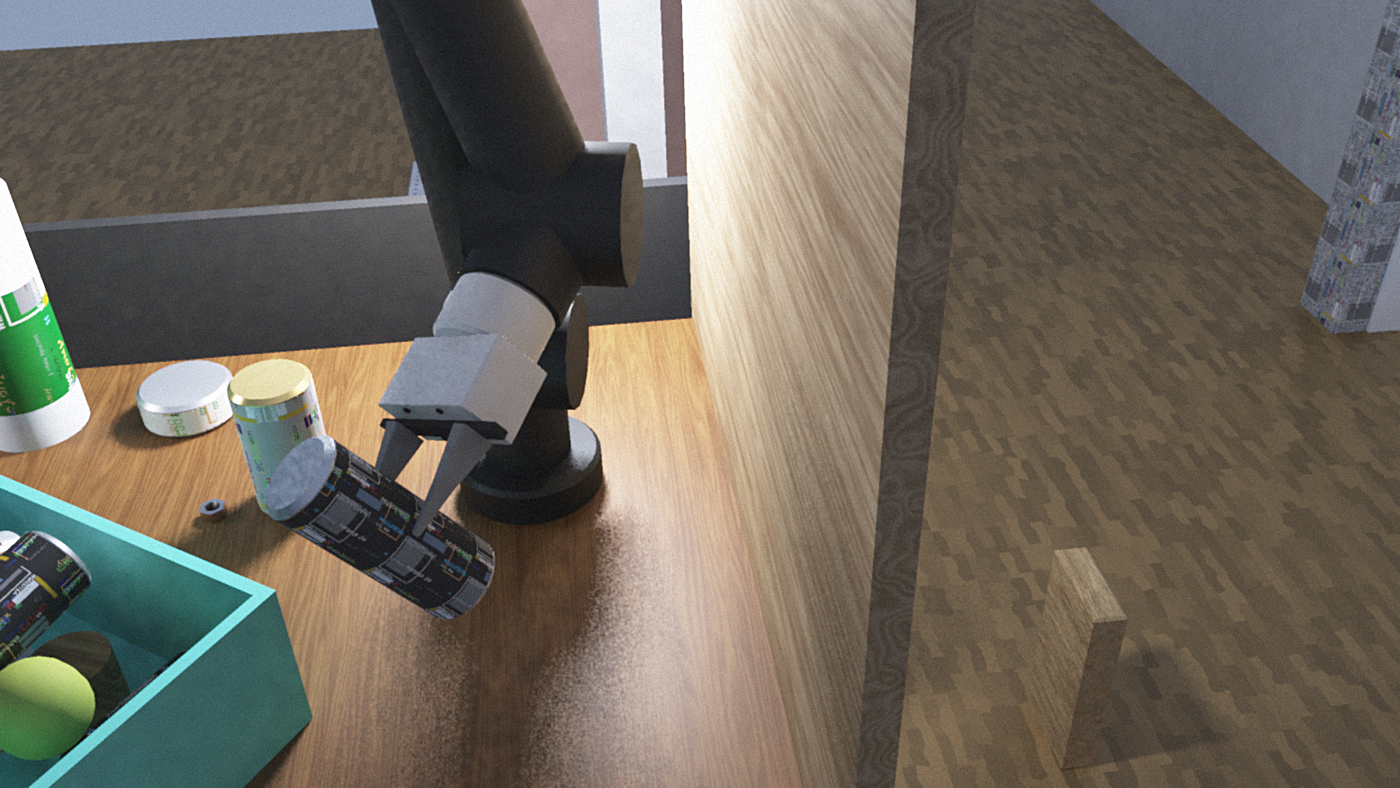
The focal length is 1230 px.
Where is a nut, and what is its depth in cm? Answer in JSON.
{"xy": [213, 511], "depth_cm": 102.7}
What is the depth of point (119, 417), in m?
1.161
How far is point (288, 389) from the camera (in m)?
0.974
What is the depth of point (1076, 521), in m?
2.435
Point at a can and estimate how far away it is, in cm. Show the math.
Position in the image: (378, 528)
Edges: (279, 464), (487, 589)
Size in pixels = sqrt((487 - 279)^2 + (589 - 464)^2) = 243 px
Actual size ≈ 13.9 cm
Distance = focal length * actual size / size in pixels = 1230 * 13.9 / 243 = 70.4 cm
